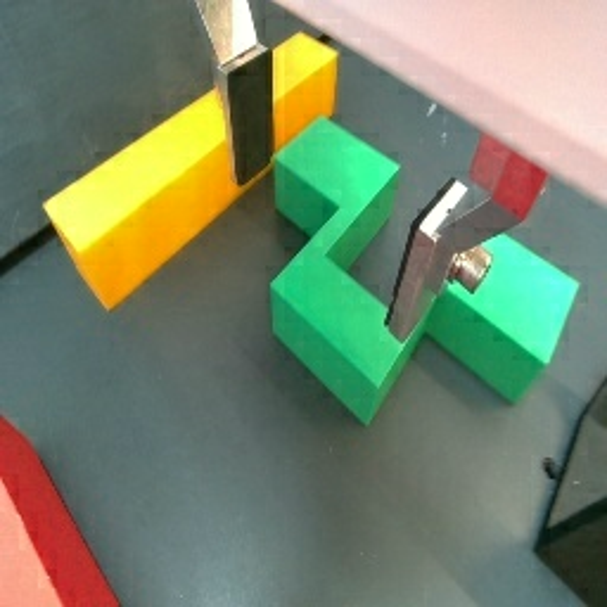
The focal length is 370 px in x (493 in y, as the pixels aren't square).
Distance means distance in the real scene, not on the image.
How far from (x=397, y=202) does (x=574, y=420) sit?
13.4 cm

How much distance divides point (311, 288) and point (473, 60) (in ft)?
0.391

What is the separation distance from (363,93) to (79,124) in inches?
8.41

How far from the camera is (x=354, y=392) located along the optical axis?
0.543 ft

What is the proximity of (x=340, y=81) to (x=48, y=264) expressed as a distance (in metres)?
0.245

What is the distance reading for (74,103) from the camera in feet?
0.748

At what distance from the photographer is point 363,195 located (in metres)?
0.204

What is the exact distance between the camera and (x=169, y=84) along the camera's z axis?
0.855 feet

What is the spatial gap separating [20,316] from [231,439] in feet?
0.430

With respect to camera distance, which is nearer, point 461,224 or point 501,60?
point 501,60

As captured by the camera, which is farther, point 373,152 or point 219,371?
point 373,152

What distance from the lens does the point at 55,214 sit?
18.5 cm

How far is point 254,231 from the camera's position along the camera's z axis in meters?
0.233

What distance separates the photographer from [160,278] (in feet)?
0.703

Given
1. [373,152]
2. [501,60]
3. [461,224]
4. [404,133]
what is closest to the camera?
[501,60]

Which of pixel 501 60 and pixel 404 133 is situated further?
pixel 404 133

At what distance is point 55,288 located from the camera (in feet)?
0.689

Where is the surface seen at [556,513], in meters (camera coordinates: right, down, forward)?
(0.107, 0.064, 0.151)

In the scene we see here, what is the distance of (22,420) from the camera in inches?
6.82

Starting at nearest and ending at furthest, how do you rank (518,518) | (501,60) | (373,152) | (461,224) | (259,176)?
(501,60)
(461,224)
(518,518)
(373,152)
(259,176)

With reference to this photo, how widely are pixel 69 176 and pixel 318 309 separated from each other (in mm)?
172

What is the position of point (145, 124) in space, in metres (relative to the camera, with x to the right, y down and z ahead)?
(-0.103, -0.093, 0.252)

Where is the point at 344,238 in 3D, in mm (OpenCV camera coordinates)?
(26, -27, 196)
